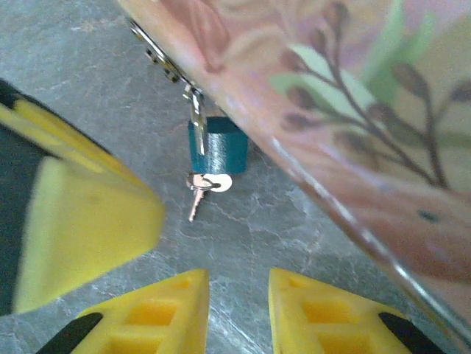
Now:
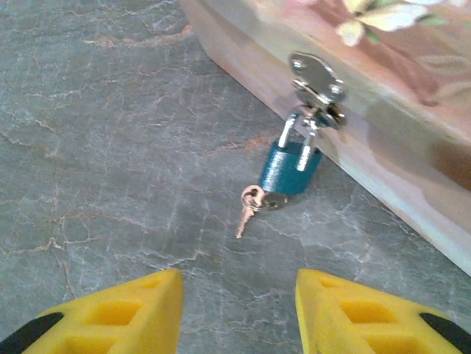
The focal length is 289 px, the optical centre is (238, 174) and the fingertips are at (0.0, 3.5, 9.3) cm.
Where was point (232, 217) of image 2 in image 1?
[186, 200]
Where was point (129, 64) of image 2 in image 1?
[105, 46]
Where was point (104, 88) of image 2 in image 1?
[87, 75]
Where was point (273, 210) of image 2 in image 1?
[221, 192]
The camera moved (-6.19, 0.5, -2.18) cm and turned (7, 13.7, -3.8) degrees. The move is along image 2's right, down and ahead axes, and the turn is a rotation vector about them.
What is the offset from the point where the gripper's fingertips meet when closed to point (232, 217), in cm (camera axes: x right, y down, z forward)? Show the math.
In image 1: (186, 200)
Lens distortion: small
With the camera's turn undone = (186, 200) rotated by (-7, -13.7, 3.8) degrees = (105, 233)
Shift in x = 105 - 232 = -127 px
Pixels from centre = 105 - 238 = -133 px
Depth = (focal length * move right - pixels from centre * move ahead) / shift = (289 * (-6.19) - (-133) * (-2.18)) / (-127) = (-1788.91 - 289.94) / (-127) = -2078.85 / (-127) = 16.4 cm
Right of the camera = (x - centre x) * depth / focal length = (232 - 238) * 16.4 / 289 = -0.3 cm
Down from the camera = (y - centre y) * depth / focal length = (217 - 174) * 16.4 / 289 = 2.4 cm
Offset = (right, down, depth) - fingertips = (-0.3, 2.4, 16.4) - (0.0, 3.5, 9.3) = (-0.3, -1.1, 7.1) cm
Would closing now pinch that exact spot? no
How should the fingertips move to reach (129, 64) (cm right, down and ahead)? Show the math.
In image 1: (105, 46)
Lens distortion: small
With the camera's turn undone = (105, 46) rotated by (-7, -13.7, 3.8) degrees = (28, 59)
Shift in x = 28 - 129 = -101 px
Pixels from centre = 28 - 238 = -210 px
Depth = (focal length * move right - pixels from centre * move ahead) / shift = (289 * (-6.19) - (-210) * (-2.18)) / (-101) = (-1788.91 - 457.8) / (-101) = -2246.71 / (-101) = 22.2 cm
Right of the camera = (x - centre x) * depth / focal length = (129 - 238) * 22.2 / 289 = -8.4 cm
Down from the camera = (y - centre y) * depth / focal length = (64 - 174) * 22.2 / 289 = -8.4 cm
Offset = (right, down, depth) - fingertips = (-8.4, -8.4, 22.2) - (0.0, 3.5, 9.3) = (-8.4, -11.9, 12.9) cm
Would closing now pinch that exact spot? no
